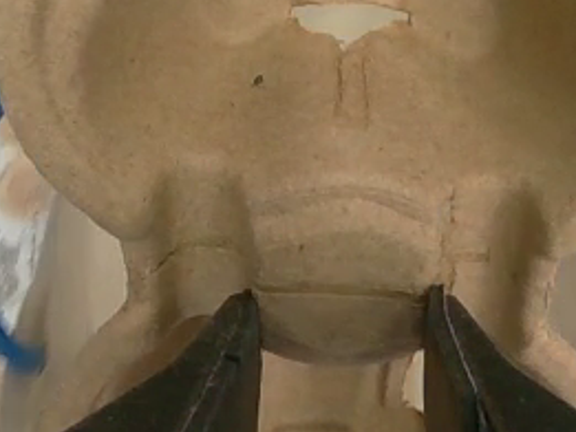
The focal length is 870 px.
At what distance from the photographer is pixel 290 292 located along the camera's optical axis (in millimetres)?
140

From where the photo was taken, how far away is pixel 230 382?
0.335 feet

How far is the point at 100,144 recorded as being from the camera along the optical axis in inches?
5.12

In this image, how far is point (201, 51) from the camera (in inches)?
5.80

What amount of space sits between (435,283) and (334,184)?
24 millimetres

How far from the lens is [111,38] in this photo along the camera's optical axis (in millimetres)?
129

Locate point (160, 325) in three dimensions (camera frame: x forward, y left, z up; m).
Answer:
(0.141, 0.020, -0.017)

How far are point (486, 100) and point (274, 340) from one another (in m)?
0.053

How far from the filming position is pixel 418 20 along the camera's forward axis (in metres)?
0.152

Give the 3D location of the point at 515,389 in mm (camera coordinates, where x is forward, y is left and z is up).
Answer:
(99, -26, -20)

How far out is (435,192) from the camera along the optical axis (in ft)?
0.442

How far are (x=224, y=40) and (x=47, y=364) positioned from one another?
326 millimetres

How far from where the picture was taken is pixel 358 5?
6.05 inches

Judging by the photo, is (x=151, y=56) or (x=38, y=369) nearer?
(x=151, y=56)

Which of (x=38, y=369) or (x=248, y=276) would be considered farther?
(x=38, y=369)

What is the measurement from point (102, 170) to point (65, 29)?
2.2cm

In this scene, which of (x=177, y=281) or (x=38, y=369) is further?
(x=38, y=369)

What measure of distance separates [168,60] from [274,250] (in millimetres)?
36

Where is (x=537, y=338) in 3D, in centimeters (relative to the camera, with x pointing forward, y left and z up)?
(14.4, -4.2, -2.1)

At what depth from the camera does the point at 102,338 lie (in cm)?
14.5

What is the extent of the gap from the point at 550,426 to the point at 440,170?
0.058 m
